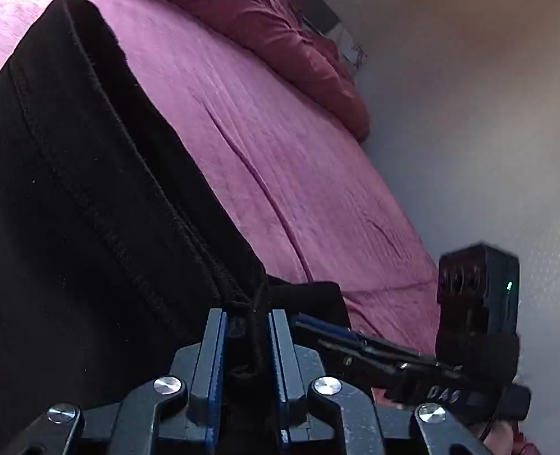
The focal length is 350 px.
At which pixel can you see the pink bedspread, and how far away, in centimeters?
(265, 148), 69.2 centimeters

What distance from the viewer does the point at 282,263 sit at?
482 millimetres

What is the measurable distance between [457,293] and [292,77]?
125.0 cm

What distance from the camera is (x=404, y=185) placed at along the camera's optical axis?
216.7 cm

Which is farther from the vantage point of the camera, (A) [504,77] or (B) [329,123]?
(A) [504,77]

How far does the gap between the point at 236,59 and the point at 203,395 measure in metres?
1.061

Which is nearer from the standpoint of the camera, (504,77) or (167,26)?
(167,26)

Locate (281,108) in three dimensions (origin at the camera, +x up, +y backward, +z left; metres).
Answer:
(0.349, -0.977, -0.009)

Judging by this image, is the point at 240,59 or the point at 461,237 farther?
the point at 461,237

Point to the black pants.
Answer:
[74,226]

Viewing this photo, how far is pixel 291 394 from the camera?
78 millimetres

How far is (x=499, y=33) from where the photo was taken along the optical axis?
1.781 metres

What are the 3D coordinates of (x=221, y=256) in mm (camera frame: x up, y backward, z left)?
(-14, -165, 28)

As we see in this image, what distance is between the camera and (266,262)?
0.453m

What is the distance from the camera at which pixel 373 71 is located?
2.419 metres

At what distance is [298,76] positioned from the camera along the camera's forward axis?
1.300 meters

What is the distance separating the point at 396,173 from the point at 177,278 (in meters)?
2.258

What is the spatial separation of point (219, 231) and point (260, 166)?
46.3cm

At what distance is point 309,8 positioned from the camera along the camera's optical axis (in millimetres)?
1861
